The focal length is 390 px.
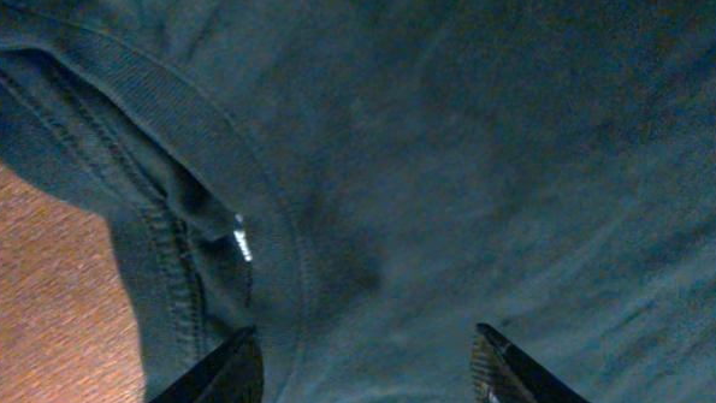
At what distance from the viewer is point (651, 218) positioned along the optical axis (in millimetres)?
118

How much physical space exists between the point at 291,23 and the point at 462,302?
0.329ft

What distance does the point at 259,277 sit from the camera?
0.128 metres

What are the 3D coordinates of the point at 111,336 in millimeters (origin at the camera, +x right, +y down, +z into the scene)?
(-85, 47, 135)

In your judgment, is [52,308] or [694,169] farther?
[52,308]

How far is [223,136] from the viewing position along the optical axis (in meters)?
0.121

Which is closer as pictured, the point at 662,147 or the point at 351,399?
the point at 662,147

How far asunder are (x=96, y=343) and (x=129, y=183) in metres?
0.060

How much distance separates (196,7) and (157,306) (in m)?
0.094

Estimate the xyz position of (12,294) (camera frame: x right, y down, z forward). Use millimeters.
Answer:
(-117, 32, 135)

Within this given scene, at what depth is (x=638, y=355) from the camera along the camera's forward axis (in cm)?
12.6

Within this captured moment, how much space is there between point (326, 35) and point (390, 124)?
3.1 centimetres

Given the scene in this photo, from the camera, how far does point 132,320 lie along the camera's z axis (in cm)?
13.4

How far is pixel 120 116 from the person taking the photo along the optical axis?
0.120 m

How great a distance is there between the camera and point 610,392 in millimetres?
129

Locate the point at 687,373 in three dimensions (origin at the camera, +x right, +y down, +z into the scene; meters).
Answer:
(0.110, 0.057, 0.125)

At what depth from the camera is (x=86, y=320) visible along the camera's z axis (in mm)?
135

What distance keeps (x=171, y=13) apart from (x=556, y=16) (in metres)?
0.109

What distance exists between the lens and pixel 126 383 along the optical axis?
0.139m
